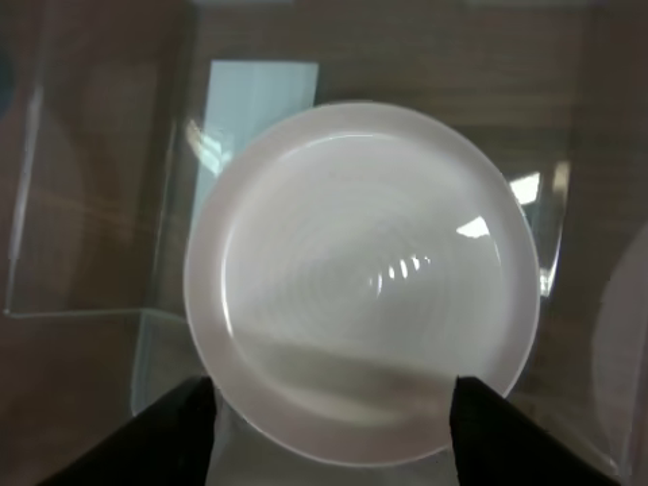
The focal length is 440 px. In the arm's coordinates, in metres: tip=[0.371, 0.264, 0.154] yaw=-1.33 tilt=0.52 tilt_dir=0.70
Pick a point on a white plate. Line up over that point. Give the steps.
White plate: at (363, 276)
Where the gripper would land: (392, 314)
Gap right in the picture ≈ -0.017 m
Gap up in the picture ≈ 0.021 m
Picture right, in the arm's axes = (cos(yaw), sin(yaw)) = (cos(-1.33), sin(-1.33)) = (0.238, -0.971)
Picture up, in the arm's axes = (-sin(yaw), cos(yaw)) = (0.971, 0.238)
Move = gap right × picture right + gap up × picture up = -0.017 × (0.238, -0.971) + 0.021 × (0.971, 0.238) = (0.016, 0.022) m
Goal = tip + move = (0.371, 0.264) + (0.016, 0.022) = (0.387, 0.286) m
Length of the move = √(0.016² + 0.022²) = 0.027 m
Lined up to begin with (within 0.02 m)? 0.027 ≥ 0.02, so no
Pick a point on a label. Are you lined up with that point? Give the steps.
Label: at (255, 95)
Where the gripper would land: (392, 314)
Gap right in the picture ≈ -0.089 m
Gap up in the picture ≈ 0.134 m
Picture right, in the arm's axes = (cos(yaw), sin(yaw)) = (cos(-1.33), sin(-1.33)) = (0.238, -0.971)
Picture up, in the arm's axes = (-sin(yaw), cos(yaw)) = (0.971, 0.238)
Move = gap right × picture right + gap up × picture up = -0.089 × (0.238, -0.971) + 0.134 × (0.971, 0.238) = (0.109, 0.118) m
Goal = tip + move = (0.371, 0.264) + (0.109, 0.118) = (0.480, 0.382) m
Length of the move = √(0.109² + 0.118²) = 0.161 m
Lined up (within 0.02 m)? 0.161 ≥ 0.02, so no
